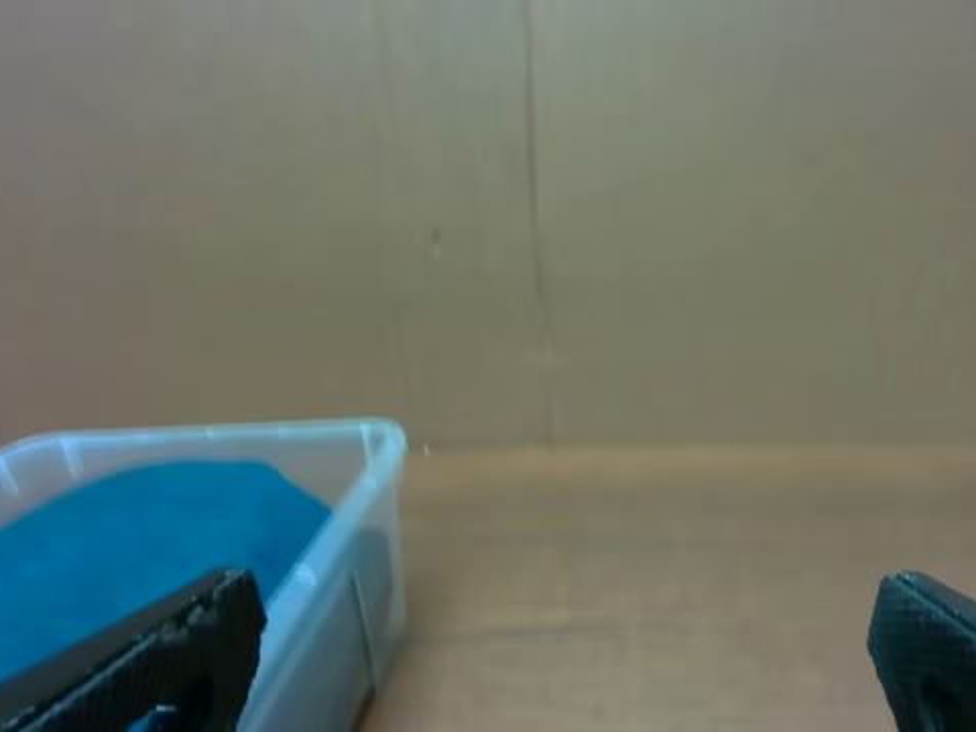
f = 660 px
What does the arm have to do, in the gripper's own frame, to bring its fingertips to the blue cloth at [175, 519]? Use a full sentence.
You'd move 20.7 cm to the left, 14.8 cm down and 20.7 cm forward.
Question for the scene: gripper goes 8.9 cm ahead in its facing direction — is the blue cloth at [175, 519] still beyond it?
yes
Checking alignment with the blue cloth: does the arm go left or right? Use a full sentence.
Relative to my fingers, the blue cloth is on my left.
